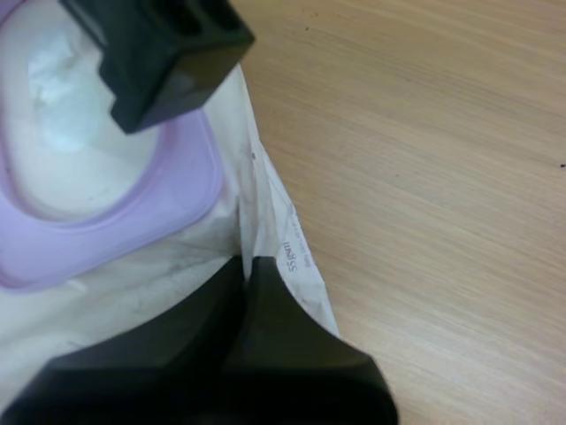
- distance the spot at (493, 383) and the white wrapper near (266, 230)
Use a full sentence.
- Measured in 3D, the distance from the spot at (493, 383) to the white wrapper near (266, 230) is 4.2 in.
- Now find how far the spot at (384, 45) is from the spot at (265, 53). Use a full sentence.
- The real-world distance between the spot at (265, 53) and the spot at (384, 45) is approximately 2.6 in.
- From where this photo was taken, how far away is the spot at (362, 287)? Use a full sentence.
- Seen from the camera, the spot at (362, 287) lies at a depth of 5.6 in.
